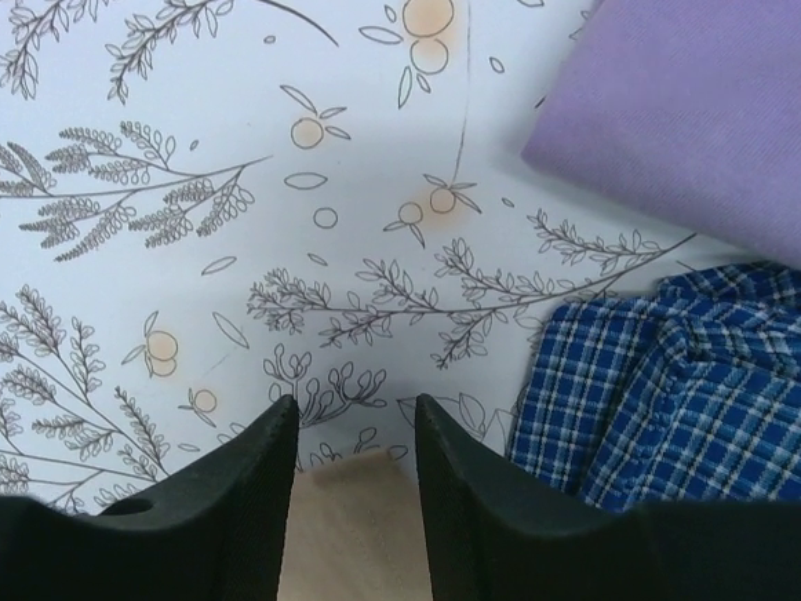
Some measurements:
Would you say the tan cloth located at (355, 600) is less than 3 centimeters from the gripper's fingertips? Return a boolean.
False

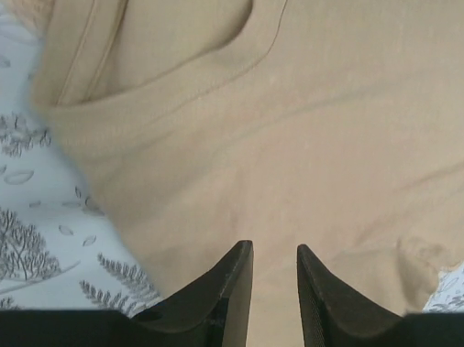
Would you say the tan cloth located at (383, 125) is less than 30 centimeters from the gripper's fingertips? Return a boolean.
True

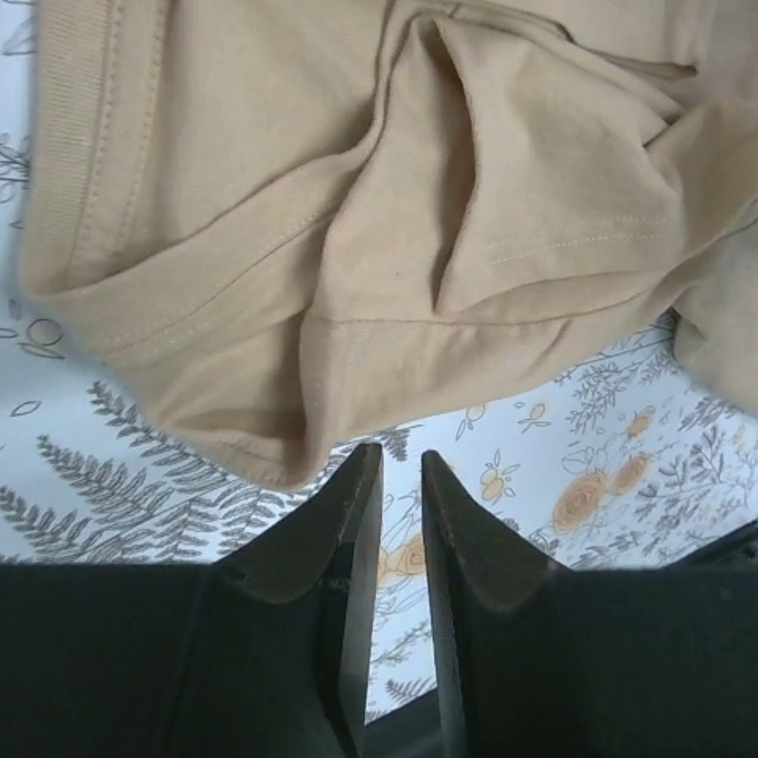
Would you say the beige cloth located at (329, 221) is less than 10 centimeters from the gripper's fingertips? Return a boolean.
True

